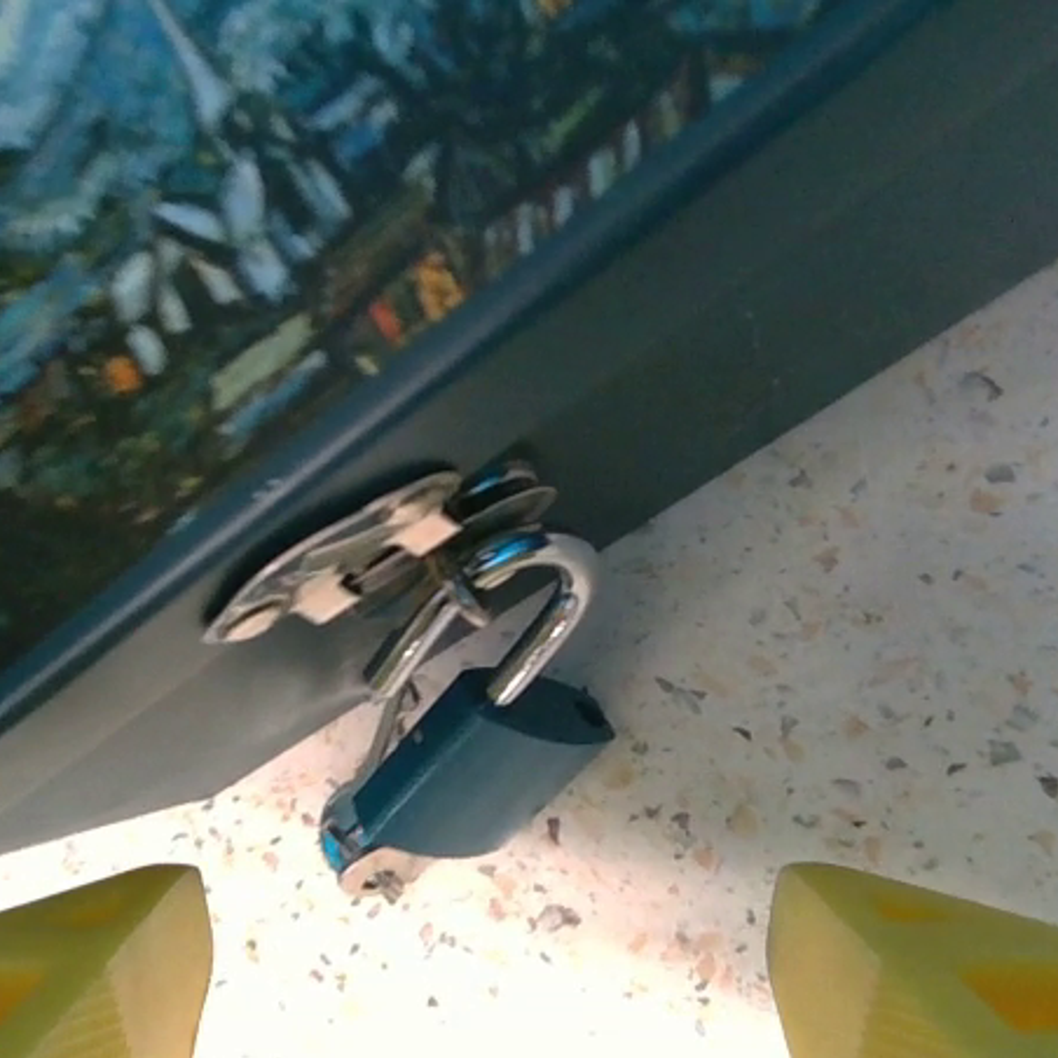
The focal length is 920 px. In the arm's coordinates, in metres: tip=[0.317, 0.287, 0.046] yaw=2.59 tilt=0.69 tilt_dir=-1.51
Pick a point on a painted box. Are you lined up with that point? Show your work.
Painted box: pixel (73, 258)
Where the gripper would land if it went straight down: (593, 848)
Offset right in the picture ~ -0.011 m
Offset up in the picture ~ 0.053 m
Picture right, in the arm's axes = (cos(yaw), sin(yaw)) = (cos(2.59), sin(2.59)) = (-0.852, 0.524)
Picture up, in the arm's axes = (-sin(yaw), cos(yaw)) = (-0.524, -0.852)
Move = offset right * picture right + offset up * picture up = -0.011 * (-0.852, 0.524) + 0.053 * (-0.524, -0.852) = (-0.018, -0.051) m
Goal = tip + move = (0.317, 0.287) + (-0.018, -0.051) = (0.299, 0.236) m
Distance to move = sqrt((-0.018)**2 + (-0.051)**2) = 0.054 m
Lined up (within 0.02 m)? 0.054 >= 0.02, so no
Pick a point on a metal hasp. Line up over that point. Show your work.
Metal hasp: pixel (366, 562)
Where the gripper would land if it went straight down: (593, 848)
Offset right in the picture ~ 0.004 m
Offset up in the picture ~ 0.032 m
Picture right, in the arm's axes = (cos(yaw), sin(yaw)) = (cos(2.59), sin(2.59)) = (-0.852, 0.524)
Picture up, in the arm's axes = (-sin(yaw), cos(yaw)) = (-0.524, -0.852)
Move = offset right * picture right + offset up * picture up = 0.004 * (-0.852, 0.524) + 0.032 * (-0.524, -0.852) = (-0.020, -0.025) m
Goal = tip + move = (0.317, 0.287) + (-0.020, -0.025) = (0.297, 0.262) m
Distance to move = sqrt((-0.020)**2 + (-0.025)**2) = 0.032 m
Lined up before the move (within 0.02 m)? 0.032 >= 0.02, so no
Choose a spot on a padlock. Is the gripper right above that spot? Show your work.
Padlock: pixel (466, 761)
Where the gripper would land if it went straight down: (593, 848)
Offset right in the picture ~ -0.006 m
Offset up in the picture ~ 0.014 m
Picture right, in the arm's axes = (cos(yaw), sin(yaw)) = (cos(2.59), sin(2.59)) = (-0.852, 0.524)
Picture up, in the arm's axes = (-sin(yaw), cos(yaw)) = (-0.524, -0.852)
Move = offset right * picture right + offset up * picture up = -0.006 * (-0.852, 0.524) + 0.014 * (-0.524, -0.852) = (-0.002, -0.015) m
Goal = tip + move = (0.317, 0.287) + (-0.002, -0.015) = (0.315, 0.272) m
Distance to move = sqrt((-0.002)**2 + (-0.015)**2) = 0.015 m
Lined up (within 0.02 m)? 0.015 < 0.02, so yes
